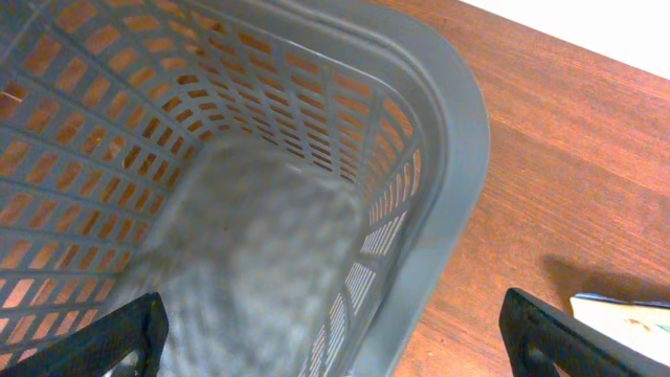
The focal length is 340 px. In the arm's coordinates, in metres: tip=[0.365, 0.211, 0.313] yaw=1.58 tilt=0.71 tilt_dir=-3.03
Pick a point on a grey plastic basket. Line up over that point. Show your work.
Grey plastic basket: at (140, 78)
Where the gripper would land: (358, 283)
Gap right in the image ≈ -0.188 m
Gap up in the image ≈ 0.177 m
Image right, in the arm's axes = (cos(yaw), sin(yaw)) = (cos(1.58), sin(1.58)) = (-0.009, 1.000)
Image up, in the arm's axes = (-sin(yaw), cos(yaw)) = (-1.000, -0.009)
Move = gap right × image right + gap up × image up = -0.188 × (-0.009, 1.000) + 0.177 × (-1.000, -0.009) = (-0.175, -0.190) m
New position = tip + move = (0.365, 0.211) + (-0.175, -0.190) = (0.190, 0.021) m
Length of the move = √((-0.175)² + (-0.190)²) = 0.258 m
Lined up already (within 0.02 m)? 0.258 ≥ 0.02, so no
